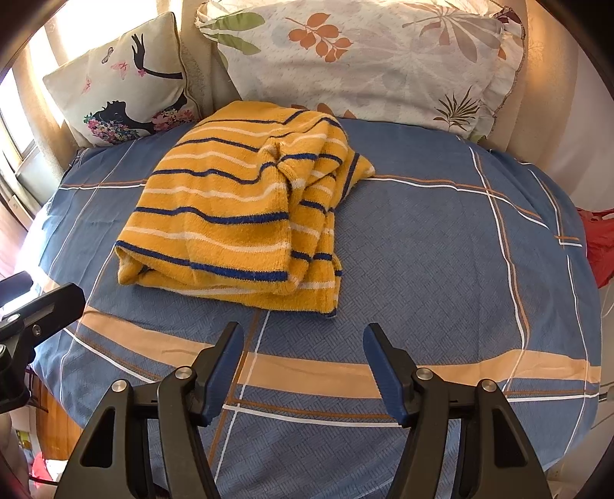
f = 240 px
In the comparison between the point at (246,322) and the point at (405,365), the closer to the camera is the point at (405,365).
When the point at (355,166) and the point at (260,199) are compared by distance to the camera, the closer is the point at (260,199).
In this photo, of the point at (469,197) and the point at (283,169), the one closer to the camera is the point at (283,169).
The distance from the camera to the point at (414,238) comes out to 7.9 inches.
